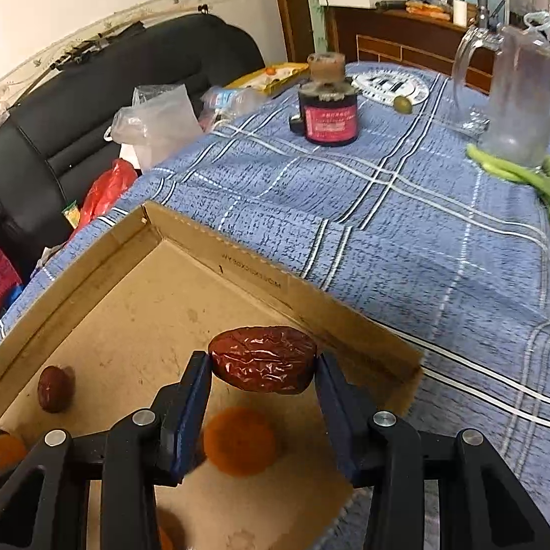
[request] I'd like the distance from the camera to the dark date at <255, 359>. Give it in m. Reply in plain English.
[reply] In camera coordinates, the dark date at <255, 359> has a depth of 0.113 meters.
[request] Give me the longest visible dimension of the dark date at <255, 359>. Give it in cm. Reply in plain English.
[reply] Taking its longest dimension, the dark date at <255, 359> measures about 3.9 centimeters.
